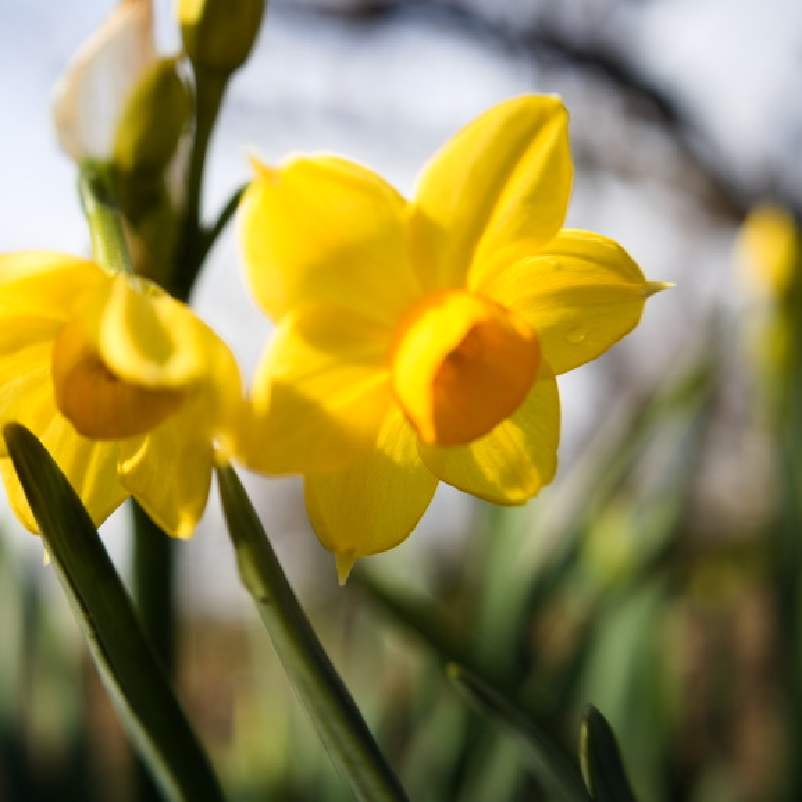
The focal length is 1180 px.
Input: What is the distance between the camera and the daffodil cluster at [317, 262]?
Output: 10.2 centimetres
